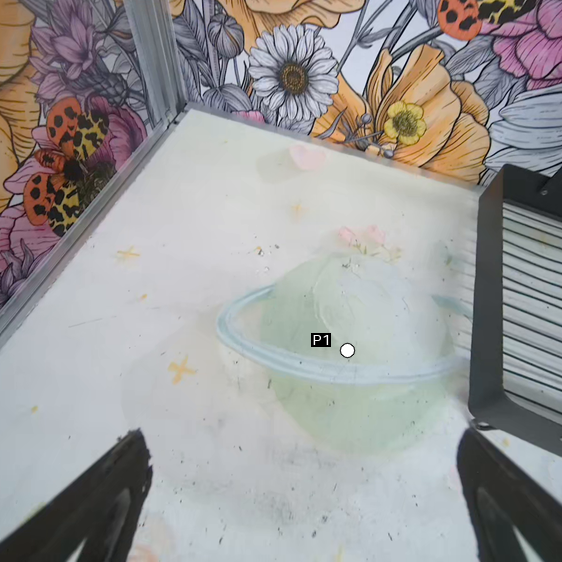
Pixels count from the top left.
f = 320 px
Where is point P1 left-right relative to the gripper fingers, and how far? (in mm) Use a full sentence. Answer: Laterally, point P1 lies away from the gripper tips by 45 millimetres right.
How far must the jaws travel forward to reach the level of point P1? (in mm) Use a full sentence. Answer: To be level with point P1, the gripper must still advance 181 millimetres.
